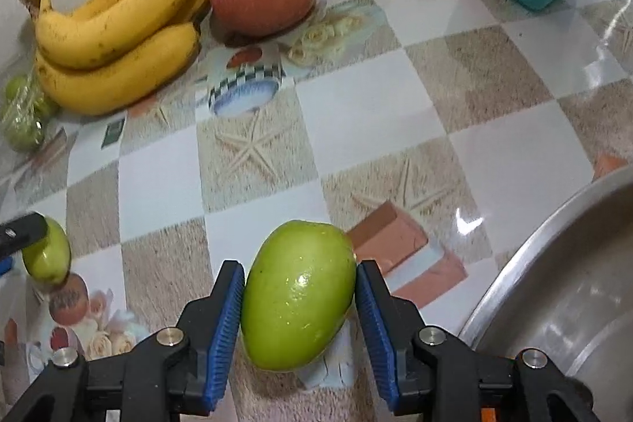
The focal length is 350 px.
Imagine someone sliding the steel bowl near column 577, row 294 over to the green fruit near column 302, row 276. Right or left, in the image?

Left

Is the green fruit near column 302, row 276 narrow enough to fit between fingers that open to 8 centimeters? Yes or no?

Yes

